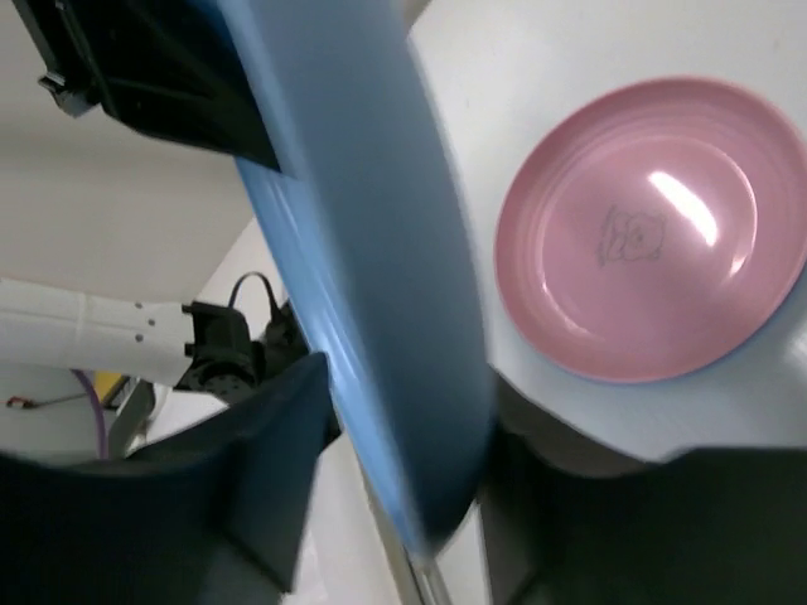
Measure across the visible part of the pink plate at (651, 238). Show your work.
True size: about 18.9 cm
Opposite edges: (651, 82), (651, 380)
Apparent size = 380 - 82 = 298 px
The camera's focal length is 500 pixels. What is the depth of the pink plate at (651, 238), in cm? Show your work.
Depth = focal length * true size / apparent size = 500 * 18.9 / 298 = 31.7 cm
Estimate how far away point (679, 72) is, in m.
0.35
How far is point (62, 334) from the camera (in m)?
0.39
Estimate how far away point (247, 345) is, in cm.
49.0
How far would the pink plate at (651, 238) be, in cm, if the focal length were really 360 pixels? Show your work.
Depth = focal length * true size / apparent size = 360 * 18.9 / 298 = 22.8 cm
